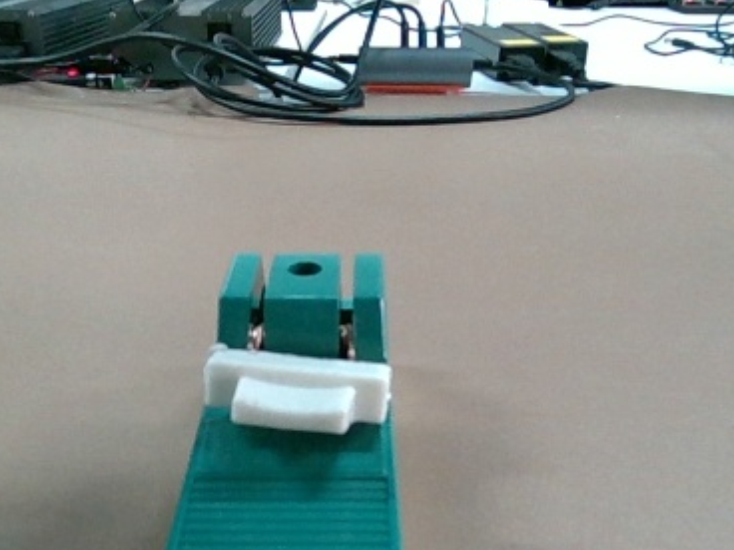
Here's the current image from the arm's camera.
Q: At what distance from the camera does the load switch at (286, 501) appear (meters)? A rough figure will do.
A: 0.15 m
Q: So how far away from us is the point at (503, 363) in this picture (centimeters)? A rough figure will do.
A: 25 cm
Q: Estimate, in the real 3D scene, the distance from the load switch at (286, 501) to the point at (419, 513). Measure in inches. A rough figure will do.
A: 2 in
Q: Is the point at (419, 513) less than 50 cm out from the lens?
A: Yes
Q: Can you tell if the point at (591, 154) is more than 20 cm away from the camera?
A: Yes
